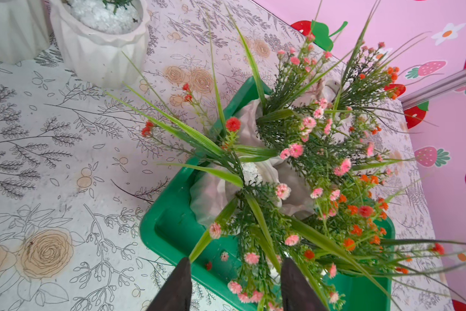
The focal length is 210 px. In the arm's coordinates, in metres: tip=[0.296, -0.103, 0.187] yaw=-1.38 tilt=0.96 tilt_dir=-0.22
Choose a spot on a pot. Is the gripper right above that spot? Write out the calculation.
Pot: pixel (93, 51)
Spot straight below the gripper: (195, 255)
Error right in the image: about -0.096 m
Error up in the image: about 0.166 m
Image right, in the arm's axes = (cos(yaw), sin(yaw)) = (cos(-1.38), sin(-1.38)) = (0.190, -0.982)
Image up, in the arm's axes = (-sin(yaw), cos(yaw)) = (0.982, 0.190)
Move = error right * image right + error up * image up = -0.096 * (0.190, -0.982) + 0.166 * (0.982, 0.190) = (0.145, 0.126) m
Goal = tip + move = (0.296, -0.103) + (0.145, 0.126) = (0.441, 0.023) m
Distance to move = sqrt(0.145^2 + 0.126^2) = 0.192 m
Lined up (within 0.02 m)? 0.192 >= 0.02, so no
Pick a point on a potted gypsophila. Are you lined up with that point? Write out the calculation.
Potted gypsophila: pixel (99, 17)
Spot straight below the gripper: (195, 255)
Error right in the image: about -0.101 m
Error up in the image: about 0.206 m
Image right, in the arm's axes = (cos(yaw), sin(yaw)) = (cos(-1.38), sin(-1.38)) = (0.190, -0.982)
Image up, in the arm's axes = (-sin(yaw), cos(yaw)) = (0.982, 0.190)
Move = error right * image right + error up * image up = -0.101 * (0.190, -0.982) + 0.206 * (0.982, 0.190) = (0.183, 0.138) m
Goal = tip + move = (0.296, -0.103) + (0.183, 0.138) = (0.479, 0.035) m
Distance to move = sqrt(0.183^2 + 0.138^2) = 0.229 m
Lined up (within 0.02 m)? 0.229 >= 0.02, so no
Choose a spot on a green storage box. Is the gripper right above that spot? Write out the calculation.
Green storage box: pixel (172, 232)
Spot straight below the gripper: (195, 255)
Error right in the image: about 0.010 m (measured parallel to the ground, though from here the point appears left of the landing spot)
Error up in the image: about 0.016 m
Image right, in the arm's axes = (cos(yaw), sin(yaw)) = (cos(-1.38), sin(-1.38)) = (0.190, -0.982)
Image up, in the arm's axes = (-sin(yaw), cos(yaw)) = (0.982, 0.190)
Move = error right * image right + error up * image up = 0.010 * (0.190, -0.982) + 0.016 * (0.982, 0.190) = (0.018, -0.007) m
Goal = tip + move = (0.296, -0.103) + (0.018, -0.007) = (0.314, -0.110) m
Distance to move = sqrt(0.018^2 + (-0.007)^2) = 0.019 m
Lined up (within 0.02 m)? 0.019 < 0.02, so yes
